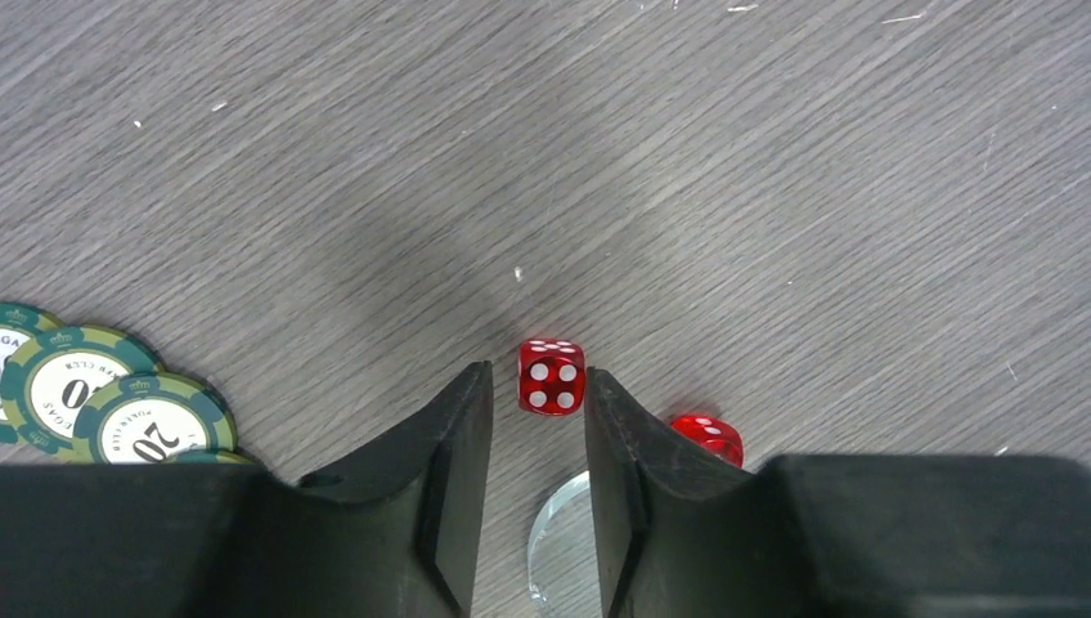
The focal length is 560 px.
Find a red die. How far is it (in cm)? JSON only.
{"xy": [551, 359], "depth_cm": 15.9}
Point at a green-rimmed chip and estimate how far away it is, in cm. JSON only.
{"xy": [157, 415], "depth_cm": 15.2}
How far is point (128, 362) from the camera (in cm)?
15.0
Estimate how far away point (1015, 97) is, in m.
0.162
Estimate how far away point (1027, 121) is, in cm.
16.3
